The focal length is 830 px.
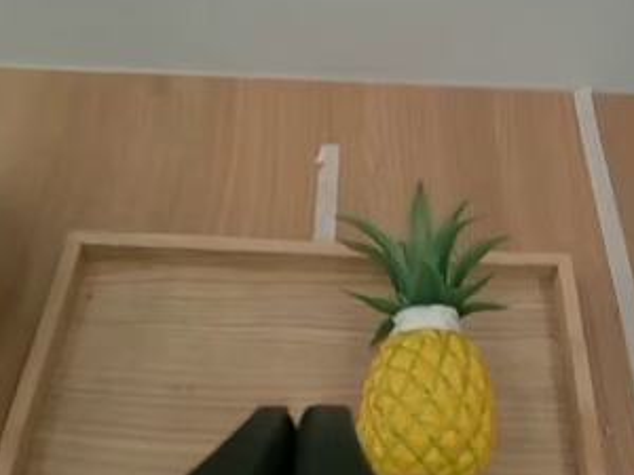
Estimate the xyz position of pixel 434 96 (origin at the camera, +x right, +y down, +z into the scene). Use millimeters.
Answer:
(77, -92, 528)

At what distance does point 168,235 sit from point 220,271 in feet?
0.107

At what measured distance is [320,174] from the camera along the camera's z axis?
489mm

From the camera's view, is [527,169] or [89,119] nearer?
[527,169]

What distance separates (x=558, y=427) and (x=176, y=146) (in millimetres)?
275

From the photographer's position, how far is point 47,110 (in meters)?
0.525

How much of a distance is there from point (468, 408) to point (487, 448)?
0.74 inches

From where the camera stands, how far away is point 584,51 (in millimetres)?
503

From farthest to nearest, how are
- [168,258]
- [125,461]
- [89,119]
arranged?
1. [89,119]
2. [168,258]
3. [125,461]

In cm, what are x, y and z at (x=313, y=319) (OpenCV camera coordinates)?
(-0.1, 4.1, 41.9)

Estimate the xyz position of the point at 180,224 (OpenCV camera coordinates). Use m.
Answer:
(-0.075, -0.007, 0.469)

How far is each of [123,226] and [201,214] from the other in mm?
43

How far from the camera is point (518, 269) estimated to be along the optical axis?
0.422 metres

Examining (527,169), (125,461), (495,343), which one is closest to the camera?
(125,461)

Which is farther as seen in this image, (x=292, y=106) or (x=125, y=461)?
(x=292, y=106)

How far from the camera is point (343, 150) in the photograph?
501 mm

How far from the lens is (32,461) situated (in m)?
0.378

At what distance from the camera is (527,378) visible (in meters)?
0.396

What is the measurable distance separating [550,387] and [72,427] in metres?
0.224

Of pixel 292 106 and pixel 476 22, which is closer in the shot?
pixel 476 22

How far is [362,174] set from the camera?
1.603ft

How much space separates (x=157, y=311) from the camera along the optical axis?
424 mm

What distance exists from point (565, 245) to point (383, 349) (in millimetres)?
153
